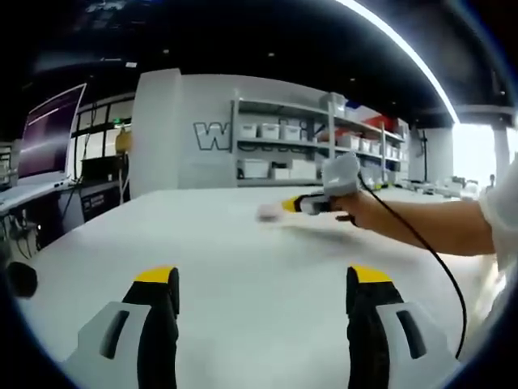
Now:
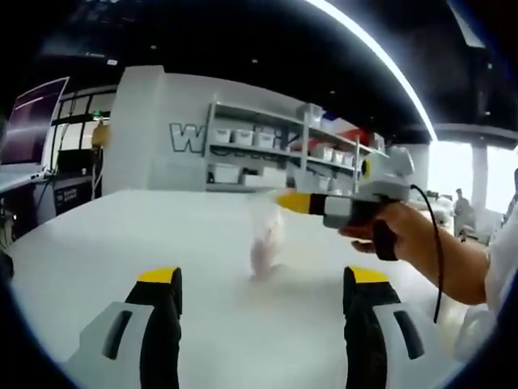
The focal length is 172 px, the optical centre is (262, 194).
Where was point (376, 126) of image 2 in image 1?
[399, 112]
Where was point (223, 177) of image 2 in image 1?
[253, 172]
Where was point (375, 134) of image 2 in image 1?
[399, 120]
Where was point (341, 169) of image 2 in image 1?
[369, 157]
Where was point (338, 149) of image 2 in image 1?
[365, 137]
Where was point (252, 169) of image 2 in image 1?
[281, 163]
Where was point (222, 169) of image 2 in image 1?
[250, 165]
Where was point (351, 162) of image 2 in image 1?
[378, 150]
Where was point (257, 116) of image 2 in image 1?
[282, 109]
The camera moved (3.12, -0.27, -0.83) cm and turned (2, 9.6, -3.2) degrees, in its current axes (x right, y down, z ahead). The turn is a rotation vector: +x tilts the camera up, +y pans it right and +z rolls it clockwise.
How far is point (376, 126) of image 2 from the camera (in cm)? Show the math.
In image 1: (399, 112)
Lens distortion: too large to triangulate
Depth by eye ≈ 419.7 cm
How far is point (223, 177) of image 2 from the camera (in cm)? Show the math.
In image 1: (253, 172)
Lens distortion: small
Without the rotation = (253, 172) rotated by (-2, -9.6, 3.2) degrees = (225, 176)
Shift in x = 225 - 223 = 2 px, too small to triangulate
Depth by eye ≈ 250.9 cm
